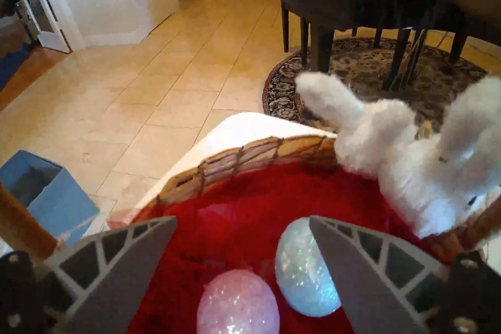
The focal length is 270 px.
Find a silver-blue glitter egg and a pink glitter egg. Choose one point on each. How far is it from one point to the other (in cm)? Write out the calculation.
Silver-blue glitter egg: pixel (303, 270), depth ≈ 13.0 cm
Pink glitter egg: pixel (238, 323), depth ≈ 11.1 cm
Difference in the image plane ≈ 3.6 cm
Depth difference = 13.0 − 11.1 = 1.9 cm
Distance = √(difference in the image plane² + depth difference²) = √(3.6² + 1.9²) = 4.1 cm
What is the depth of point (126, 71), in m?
2.31
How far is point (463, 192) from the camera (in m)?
0.12
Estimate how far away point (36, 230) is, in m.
0.10
